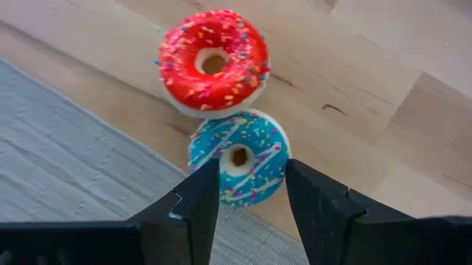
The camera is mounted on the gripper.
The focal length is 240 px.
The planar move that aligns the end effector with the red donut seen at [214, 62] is 0.8 inches left and 1.9 inches up.
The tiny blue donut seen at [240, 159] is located 0.5 inches from the end effector's fingertips.
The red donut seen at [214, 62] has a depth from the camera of 4.1 inches.
